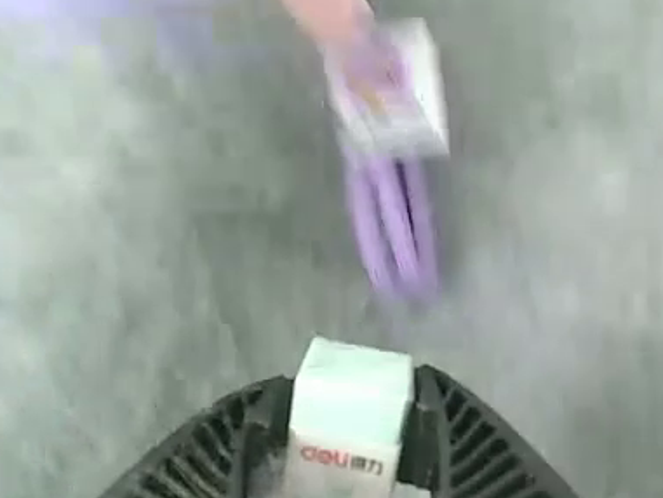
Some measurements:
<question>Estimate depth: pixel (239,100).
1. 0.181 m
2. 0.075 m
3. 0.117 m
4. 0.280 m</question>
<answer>4. 0.280 m</answer>
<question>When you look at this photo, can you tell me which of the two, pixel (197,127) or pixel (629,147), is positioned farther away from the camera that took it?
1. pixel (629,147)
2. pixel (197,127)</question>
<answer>2. pixel (197,127)</answer>
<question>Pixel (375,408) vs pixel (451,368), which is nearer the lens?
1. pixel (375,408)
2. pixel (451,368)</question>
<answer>1. pixel (375,408)</answer>
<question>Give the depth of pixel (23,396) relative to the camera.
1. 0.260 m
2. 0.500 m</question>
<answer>1. 0.260 m</answer>
